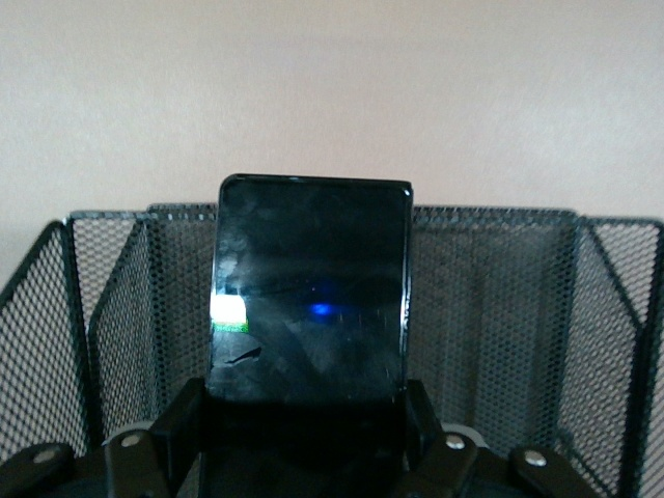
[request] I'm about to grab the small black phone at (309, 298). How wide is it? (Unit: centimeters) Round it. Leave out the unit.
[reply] 7
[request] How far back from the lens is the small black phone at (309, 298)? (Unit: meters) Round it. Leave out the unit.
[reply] 0.14
